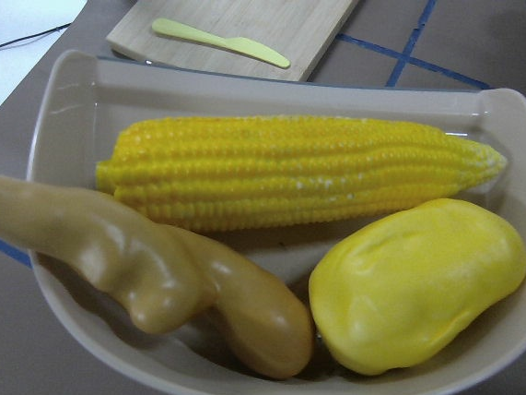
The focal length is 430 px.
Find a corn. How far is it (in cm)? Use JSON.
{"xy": [193, 173], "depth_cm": 16.7}
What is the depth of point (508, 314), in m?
0.17
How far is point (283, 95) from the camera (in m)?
0.23
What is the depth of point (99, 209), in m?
0.14
